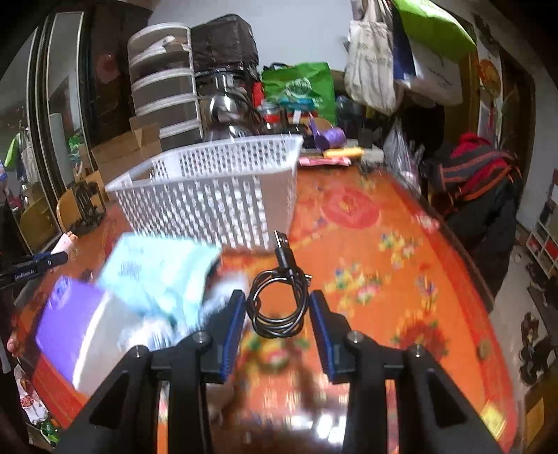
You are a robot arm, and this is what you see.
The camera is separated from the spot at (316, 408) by 132 mm.
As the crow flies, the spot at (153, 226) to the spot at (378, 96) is 822 mm.
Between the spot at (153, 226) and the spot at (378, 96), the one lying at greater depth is the spot at (378, 96).
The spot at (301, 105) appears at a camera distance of 931 mm.
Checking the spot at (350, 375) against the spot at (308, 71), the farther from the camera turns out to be the spot at (308, 71).
